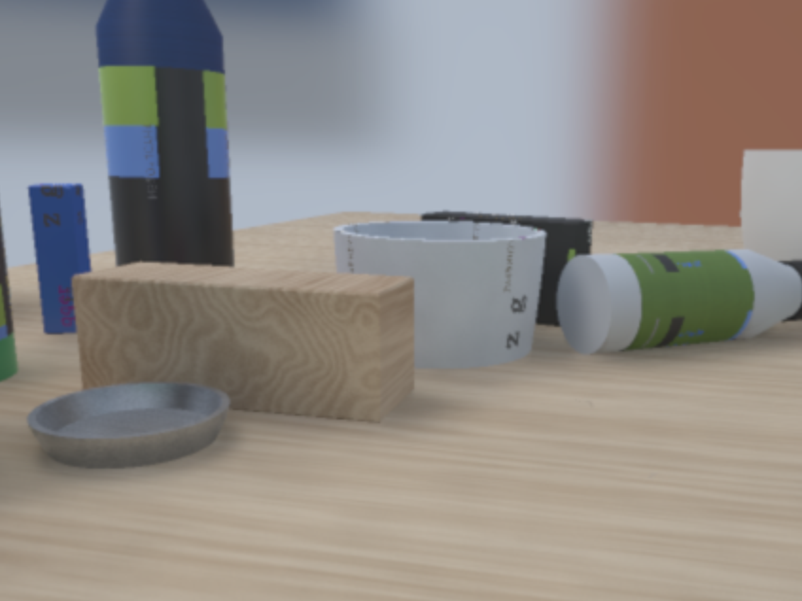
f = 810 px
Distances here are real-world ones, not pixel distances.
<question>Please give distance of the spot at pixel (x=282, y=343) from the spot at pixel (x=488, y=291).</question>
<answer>9.2 centimeters</answer>
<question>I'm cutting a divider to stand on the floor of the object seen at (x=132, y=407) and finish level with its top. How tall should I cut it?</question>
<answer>0.7 centimeters</answer>
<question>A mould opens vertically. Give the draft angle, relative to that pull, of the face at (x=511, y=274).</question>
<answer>4 degrees</answer>
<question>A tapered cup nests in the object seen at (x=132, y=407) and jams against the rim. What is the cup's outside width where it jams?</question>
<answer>5.0 centimeters</answer>
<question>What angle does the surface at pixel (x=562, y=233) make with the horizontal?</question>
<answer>88 degrees</answer>
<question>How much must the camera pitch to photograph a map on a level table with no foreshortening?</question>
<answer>80 degrees</answer>
